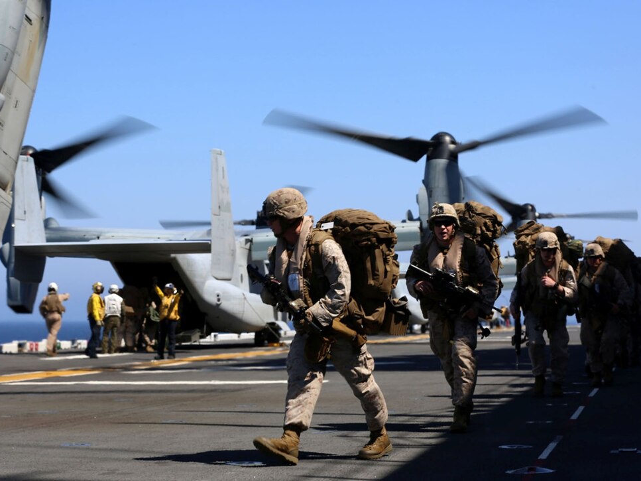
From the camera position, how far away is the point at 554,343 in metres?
11.9

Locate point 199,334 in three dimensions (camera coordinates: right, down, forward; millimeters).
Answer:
(-3567, 2748, 30060)

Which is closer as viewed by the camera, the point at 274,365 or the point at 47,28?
the point at 47,28

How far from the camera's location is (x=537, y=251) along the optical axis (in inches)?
468

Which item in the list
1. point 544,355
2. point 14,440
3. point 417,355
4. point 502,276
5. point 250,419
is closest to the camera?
point 14,440

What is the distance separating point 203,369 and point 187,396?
19.4 ft

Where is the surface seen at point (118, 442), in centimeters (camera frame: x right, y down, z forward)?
(-160, 161, 813)

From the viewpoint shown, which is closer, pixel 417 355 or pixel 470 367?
pixel 470 367

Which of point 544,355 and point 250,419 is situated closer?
point 250,419

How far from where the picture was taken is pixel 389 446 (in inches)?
280

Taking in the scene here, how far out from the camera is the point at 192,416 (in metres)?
10.4

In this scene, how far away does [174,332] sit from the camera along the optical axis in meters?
22.4

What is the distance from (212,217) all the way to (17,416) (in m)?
15.4

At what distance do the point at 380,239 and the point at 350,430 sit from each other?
2.44 m

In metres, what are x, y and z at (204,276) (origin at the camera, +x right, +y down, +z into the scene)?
(-3.25, 1.02, 28.64)

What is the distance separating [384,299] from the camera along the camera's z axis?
7202 mm

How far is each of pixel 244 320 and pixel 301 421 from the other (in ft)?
76.1

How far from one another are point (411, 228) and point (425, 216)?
4.96 meters

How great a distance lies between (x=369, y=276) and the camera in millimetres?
7085

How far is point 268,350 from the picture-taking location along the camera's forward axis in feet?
88.9

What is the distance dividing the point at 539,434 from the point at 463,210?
2.29 m

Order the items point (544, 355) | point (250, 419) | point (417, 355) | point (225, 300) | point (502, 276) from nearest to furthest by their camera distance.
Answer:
point (250, 419)
point (544, 355)
point (417, 355)
point (225, 300)
point (502, 276)

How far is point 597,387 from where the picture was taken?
523 inches
